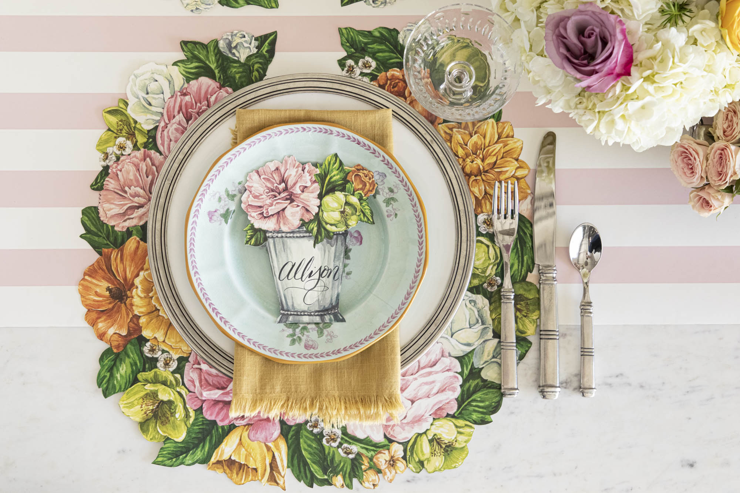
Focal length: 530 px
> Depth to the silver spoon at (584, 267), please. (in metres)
0.485 metres
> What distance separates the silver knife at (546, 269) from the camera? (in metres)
0.477 metres
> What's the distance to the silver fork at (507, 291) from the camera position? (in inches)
18.7 inches
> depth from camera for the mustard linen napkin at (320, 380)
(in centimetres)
45.9 centimetres
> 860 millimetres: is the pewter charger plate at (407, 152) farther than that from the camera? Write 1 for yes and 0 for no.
0
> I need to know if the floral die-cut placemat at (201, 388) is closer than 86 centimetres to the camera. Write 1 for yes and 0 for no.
1
